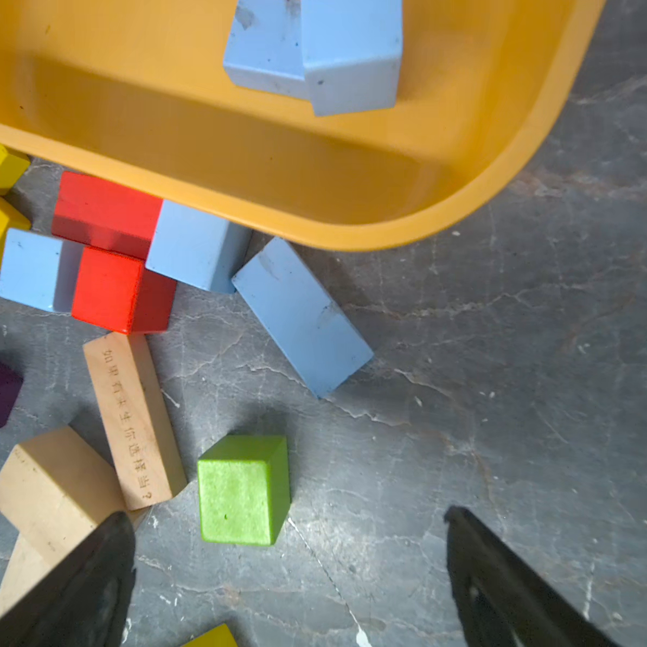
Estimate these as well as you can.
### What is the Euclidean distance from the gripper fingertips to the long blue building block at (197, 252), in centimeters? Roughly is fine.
Around 10 cm, I'd say.

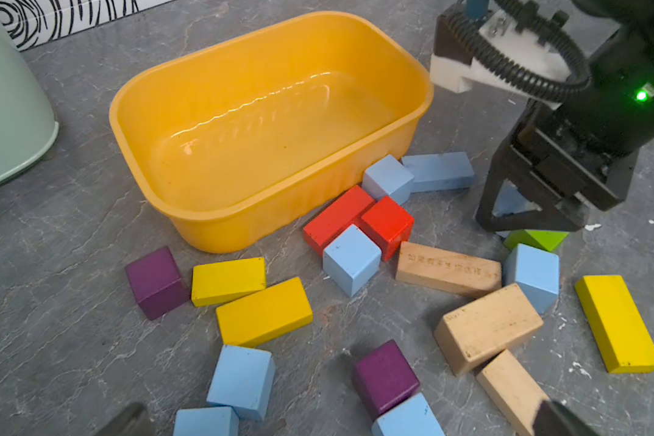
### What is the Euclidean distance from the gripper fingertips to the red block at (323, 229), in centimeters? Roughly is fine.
Around 22 cm, I'd say.

